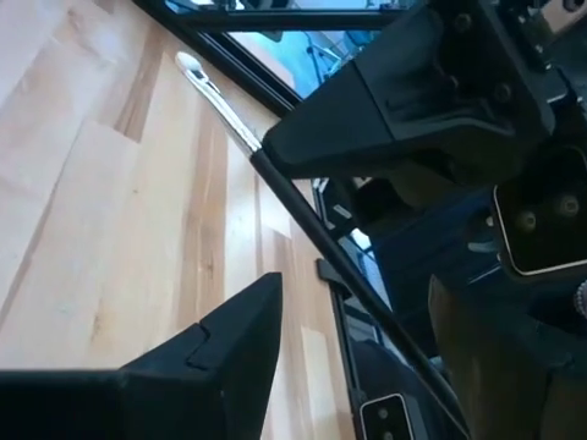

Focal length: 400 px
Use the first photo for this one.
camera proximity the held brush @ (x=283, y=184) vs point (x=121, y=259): held brush @ (x=283, y=184)
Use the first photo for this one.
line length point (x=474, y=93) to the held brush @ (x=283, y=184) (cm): 6.1
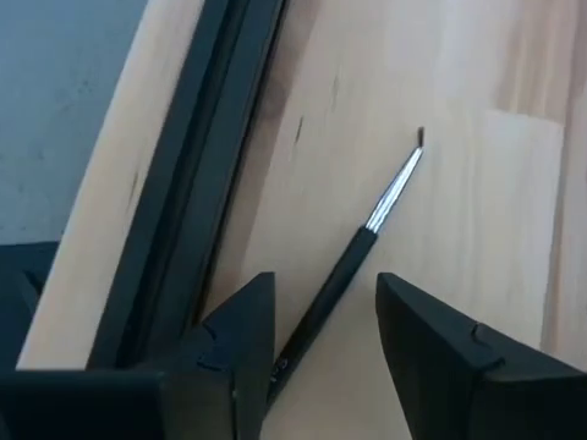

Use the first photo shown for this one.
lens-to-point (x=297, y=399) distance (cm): 31.8
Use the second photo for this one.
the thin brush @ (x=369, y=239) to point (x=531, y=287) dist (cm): 4.7
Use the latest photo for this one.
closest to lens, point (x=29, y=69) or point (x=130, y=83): point (x=130, y=83)
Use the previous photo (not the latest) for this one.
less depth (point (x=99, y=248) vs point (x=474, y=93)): point (x=474, y=93)
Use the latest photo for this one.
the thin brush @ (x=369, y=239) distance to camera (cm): 11.0
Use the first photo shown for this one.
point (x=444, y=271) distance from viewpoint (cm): 215.2
